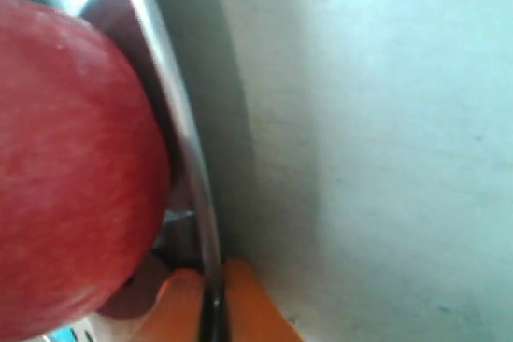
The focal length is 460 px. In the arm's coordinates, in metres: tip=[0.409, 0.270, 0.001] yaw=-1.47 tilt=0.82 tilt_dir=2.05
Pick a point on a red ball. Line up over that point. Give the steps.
Red ball: at (31, 172)
Spot straight below the gripper: (246, 266)
Offset right in the picture ~ -0.019 m
Offset up in the picture ~ 0.045 m
Picture right, in the arm's axes = (cos(yaw), sin(yaw)) = (cos(-1.47), sin(-1.47)) = (0.101, -0.995)
Picture up, in the arm's axes = (-sin(yaw), cos(yaw)) = (0.995, 0.101)
Move = offset right * picture right + offset up * picture up = -0.019 * (0.101, -0.995) + 0.045 * (0.995, 0.101) = (0.043, 0.023) m
Target = tip + move = (0.409, 0.270) + (0.043, 0.023) = (0.452, 0.293) m
Length of the move = sqrt(0.043**2 + 0.023**2) = 0.049 m
Lined up before the move (within 0.02 m)? 0.049 >= 0.02, so no
